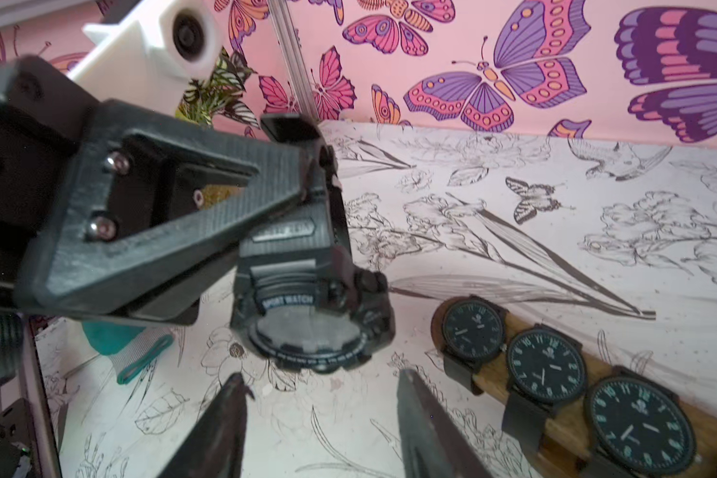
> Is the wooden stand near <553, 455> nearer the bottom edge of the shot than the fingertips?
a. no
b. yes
b. yes
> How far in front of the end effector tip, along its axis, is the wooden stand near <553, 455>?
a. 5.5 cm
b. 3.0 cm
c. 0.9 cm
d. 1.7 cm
a. 5.5 cm
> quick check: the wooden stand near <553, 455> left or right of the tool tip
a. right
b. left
a. right
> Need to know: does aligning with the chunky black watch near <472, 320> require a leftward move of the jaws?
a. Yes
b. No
b. No
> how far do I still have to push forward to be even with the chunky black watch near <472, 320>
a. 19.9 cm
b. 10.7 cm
b. 10.7 cm
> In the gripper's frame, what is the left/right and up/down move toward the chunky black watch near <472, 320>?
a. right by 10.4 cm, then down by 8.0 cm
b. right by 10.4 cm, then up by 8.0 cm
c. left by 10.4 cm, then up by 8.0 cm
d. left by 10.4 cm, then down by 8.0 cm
a. right by 10.4 cm, then down by 8.0 cm
